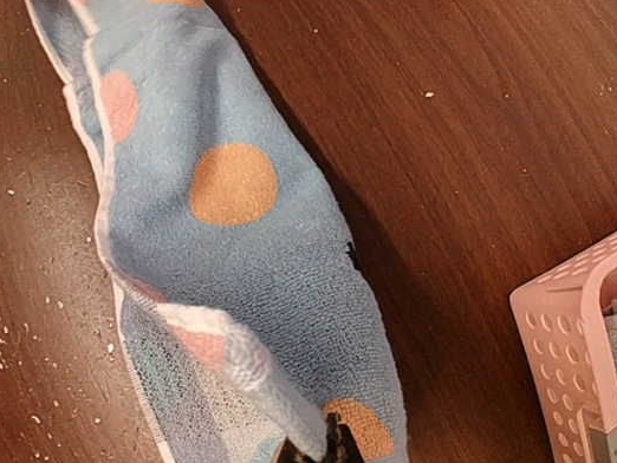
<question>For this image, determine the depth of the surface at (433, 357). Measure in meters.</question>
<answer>I'd estimate 0.194 meters.</answer>
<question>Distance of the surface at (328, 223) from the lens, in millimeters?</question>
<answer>It's roughly 174 millimeters from the lens.</answer>
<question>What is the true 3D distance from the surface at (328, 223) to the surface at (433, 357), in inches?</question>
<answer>I get 3.6 inches.</answer>
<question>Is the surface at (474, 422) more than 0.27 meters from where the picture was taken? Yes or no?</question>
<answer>No.</answer>
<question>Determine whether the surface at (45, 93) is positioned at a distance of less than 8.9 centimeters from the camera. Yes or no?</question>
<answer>No.</answer>
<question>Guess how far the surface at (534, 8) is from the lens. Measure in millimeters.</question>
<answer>Maybe 234 millimeters.</answer>
